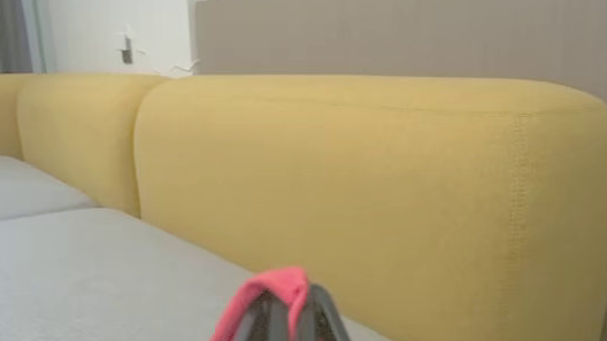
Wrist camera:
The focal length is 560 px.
Q: Tell me the distance between the camera and the point at (468, 59). Spell it out.
A: Three feet.
Q: Tell me the distance between the camera and the point at (16, 83). Spell it out.
A: Eight feet.
Q: Tell me the distance between the camera and the point at (56, 44). Spell it out.
A: Nine feet.
Q: Tell me the distance between the camera and the point at (365, 57). Spell it out.
A: Four feet.
Q: Tell me the distance between the camera and the point at (305, 29). Spell it out.
A: Five feet.
Q: Tell me the distance between the camera and the point at (87, 175). Spell it out.
A: Six feet.
